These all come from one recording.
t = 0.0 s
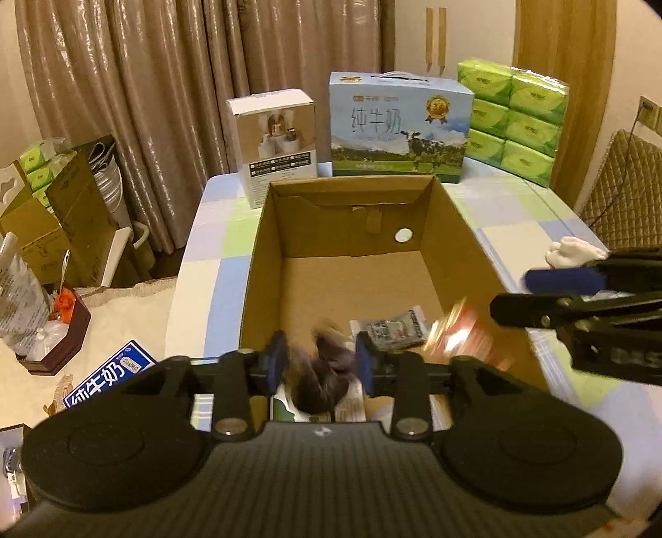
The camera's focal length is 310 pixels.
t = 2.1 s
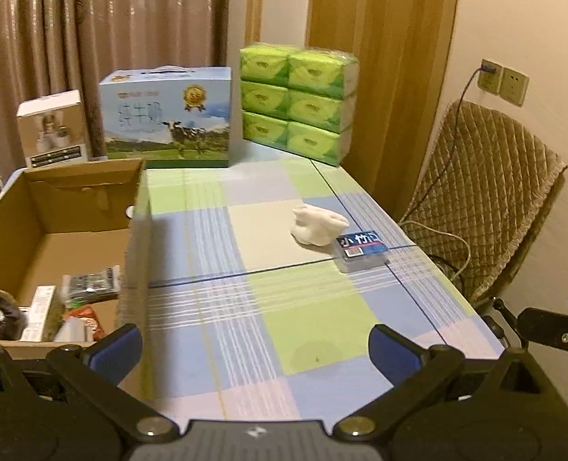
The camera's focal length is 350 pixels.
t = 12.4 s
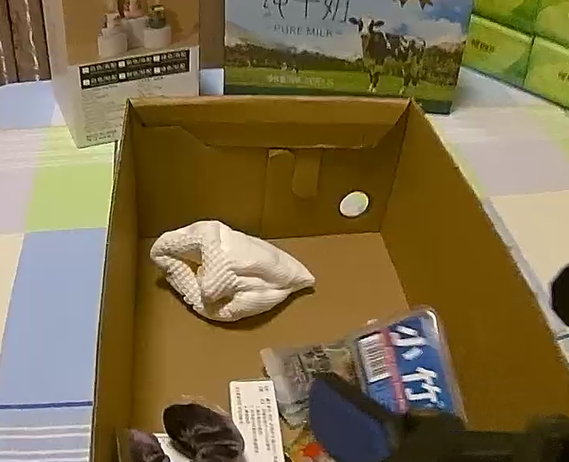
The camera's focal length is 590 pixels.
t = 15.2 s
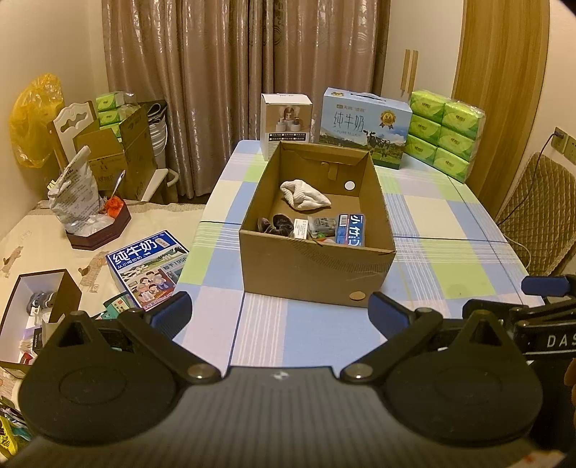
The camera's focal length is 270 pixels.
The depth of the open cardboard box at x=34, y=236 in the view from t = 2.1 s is 46.5 cm.
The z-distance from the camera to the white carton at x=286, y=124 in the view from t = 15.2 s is 72.4 cm.
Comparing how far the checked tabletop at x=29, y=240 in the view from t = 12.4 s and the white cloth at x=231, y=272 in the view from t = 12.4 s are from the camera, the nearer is the white cloth.
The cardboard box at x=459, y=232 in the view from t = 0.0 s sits 31.0 cm from the camera.
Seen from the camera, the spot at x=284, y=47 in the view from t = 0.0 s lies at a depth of 111.1 cm.
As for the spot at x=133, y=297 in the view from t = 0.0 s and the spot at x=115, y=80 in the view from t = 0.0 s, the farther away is the spot at x=115, y=80 in the view from t = 0.0 s.
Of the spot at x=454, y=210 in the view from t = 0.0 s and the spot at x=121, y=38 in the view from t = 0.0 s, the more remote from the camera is the spot at x=121, y=38 in the view from t = 0.0 s.
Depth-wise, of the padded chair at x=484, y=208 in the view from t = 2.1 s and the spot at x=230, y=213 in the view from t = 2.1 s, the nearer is the spot at x=230, y=213 in the view from t = 2.1 s.
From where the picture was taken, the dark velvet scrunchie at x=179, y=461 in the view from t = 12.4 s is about 26.8 cm away.
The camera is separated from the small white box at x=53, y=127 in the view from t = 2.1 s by 53.9 cm.
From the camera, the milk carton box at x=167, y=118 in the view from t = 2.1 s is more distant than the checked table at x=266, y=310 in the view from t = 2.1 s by 21.1 cm.
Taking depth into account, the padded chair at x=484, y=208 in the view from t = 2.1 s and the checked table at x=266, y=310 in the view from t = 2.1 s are 73.1 cm apart.
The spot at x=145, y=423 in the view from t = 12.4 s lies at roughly 34.8 cm from the camera.
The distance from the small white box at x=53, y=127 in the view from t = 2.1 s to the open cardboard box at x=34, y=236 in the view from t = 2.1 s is 22.6 cm.
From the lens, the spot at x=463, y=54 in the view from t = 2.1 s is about 87.4 cm away.
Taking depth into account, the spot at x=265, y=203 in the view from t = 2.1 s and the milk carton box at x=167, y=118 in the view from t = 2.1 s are 27.0 cm apart.
